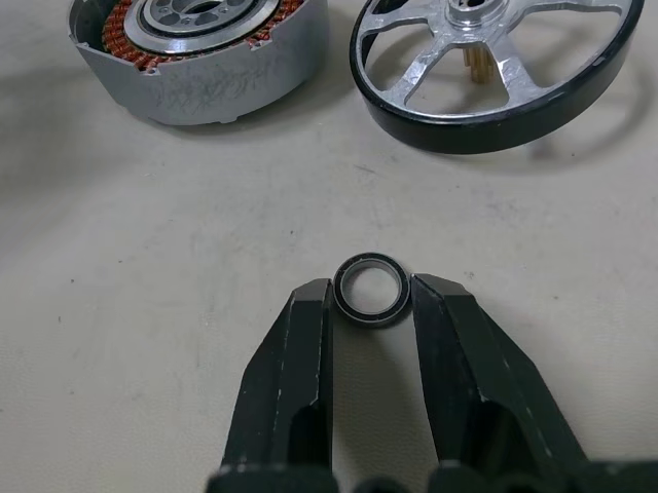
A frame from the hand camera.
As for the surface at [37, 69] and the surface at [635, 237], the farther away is the surface at [37, 69].
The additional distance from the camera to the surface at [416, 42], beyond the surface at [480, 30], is 3.5 cm.
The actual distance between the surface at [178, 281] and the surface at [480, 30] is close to 11.0 cm.
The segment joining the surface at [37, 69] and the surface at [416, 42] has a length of 16.5 cm.
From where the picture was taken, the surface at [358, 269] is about 10.7 cm away.
